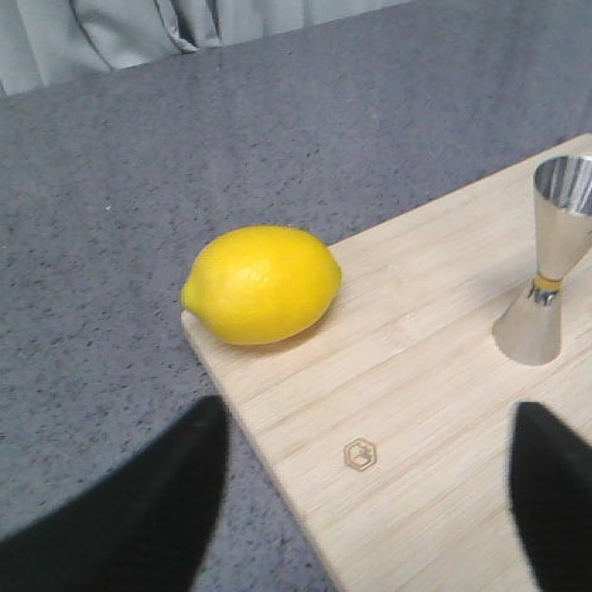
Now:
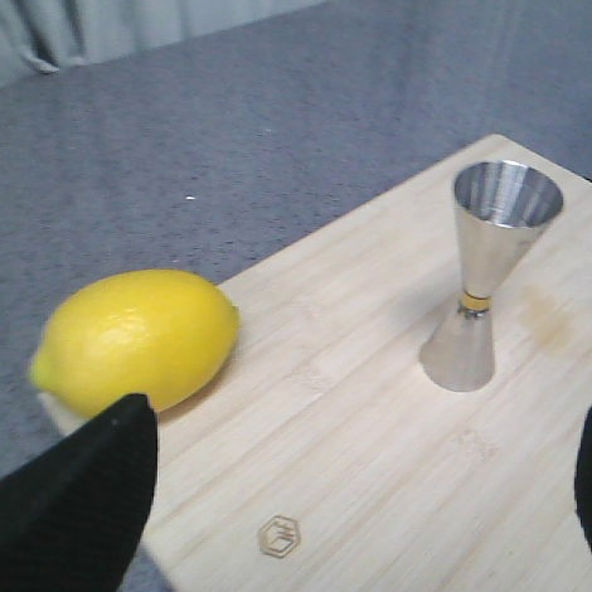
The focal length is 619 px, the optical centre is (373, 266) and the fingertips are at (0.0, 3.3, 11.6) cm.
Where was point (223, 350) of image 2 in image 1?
[327, 300]
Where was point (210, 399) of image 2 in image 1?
[313, 340]
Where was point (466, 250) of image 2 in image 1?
[542, 235]
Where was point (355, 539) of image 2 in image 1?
[422, 468]
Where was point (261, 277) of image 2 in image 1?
[360, 246]
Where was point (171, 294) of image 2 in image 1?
[292, 246]
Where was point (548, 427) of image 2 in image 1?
out of view
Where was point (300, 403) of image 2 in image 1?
[385, 354]
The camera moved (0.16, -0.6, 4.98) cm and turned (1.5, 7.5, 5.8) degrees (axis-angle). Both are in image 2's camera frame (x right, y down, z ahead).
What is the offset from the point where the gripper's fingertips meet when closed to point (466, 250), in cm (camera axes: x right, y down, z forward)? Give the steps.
Same point in image 1: (542, 235)
Lens distortion: small
Corrected for the turn = (542, 235) rotated by (-1.5, -7.5, -5.8) degrees = (454, 239)
Disparity in x = 454 - 466 = -12 px
Pixels from centre = 454 - 373 = 81 px
Depth = (focal length · move right - pixels from centre · move ahead) / disparity = (619 · 0.16 - 81 · 4.98) / (-12) = (99.04 - 403.38) / (-12) = -304.34 / (-12) = 25.4 cm
Right of the camera = (x - centre x) · depth / focal length = (466 - 373) · 25.4 / 619 = 3.8 cm
Down from the camera = (y - centre y) · depth / focal length = (250 - 266) · 25.4 / 619 = -0.7 cm
From the fingertips = (right, down, depth) - fingertips = (3.8, -0.7, 25.4) - (0.0, 3.3, 11.6) = (3.8, -4.0, 13.8) cm
If I closed now, would that point be between the fingertips? no
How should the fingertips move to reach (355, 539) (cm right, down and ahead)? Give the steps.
Same point in image 1: (422, 468)
Lens distortion: small
Corrected for the turn = (422, 468) rotated by (-1.5, -7.5, -5.8) degrees = (362, 483)
Disparity in y = 483 - 539 = -56 px
Pixels from centre = 483 - 266 = 217 px
Depth = (focal length · move down - pixels from centre · move ahead) / disparity = (619 · (-0.6) - 217 · 4.98) / (-56) = (-371.4 - 1080.66) / (-56) = -1452.06 / (-56) = 25.9 cm
Right of the camera = (x - centre x) · depth / focal length = (355 - 373) · 25.9 / 619 = -0.8 cm
Down from the camera = (y - centre y) · depth / focal length = (539 - 266) · 25.9 / 619 = 11.4 cm
From the fingertips = (right, down, depth) - fingertips = (-0.8, 11.4, 25.9) - (0.0, 3.3, 11.6) = (-0.8, 8.1, 14.3) cm
If I closed now, would that point be between the fingertips? no
